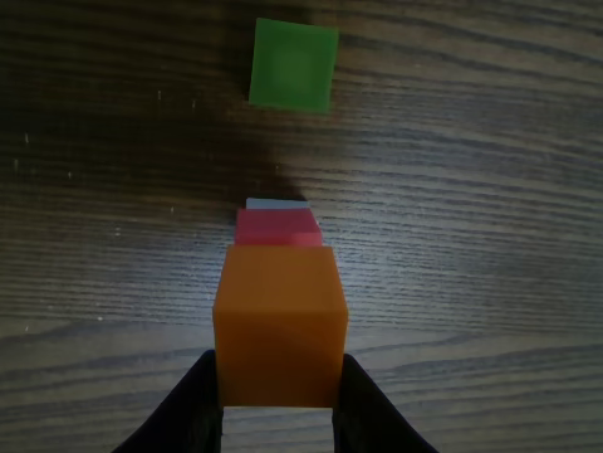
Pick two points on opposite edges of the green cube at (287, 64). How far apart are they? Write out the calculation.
Actual span: about 2.6 cm
Opposite edges: (252, 60), (333, 71)
Apparent span = sqrt((333 - 252)^2 + (71 - 60)^2) = 82 px
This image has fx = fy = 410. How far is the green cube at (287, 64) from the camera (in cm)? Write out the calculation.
Depth = focal length * actual span / apparent span = 410 * 2.6 / 82 = 13.0 cm
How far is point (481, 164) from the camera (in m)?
0.17
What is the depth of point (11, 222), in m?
0.17
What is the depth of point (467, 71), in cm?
15.9
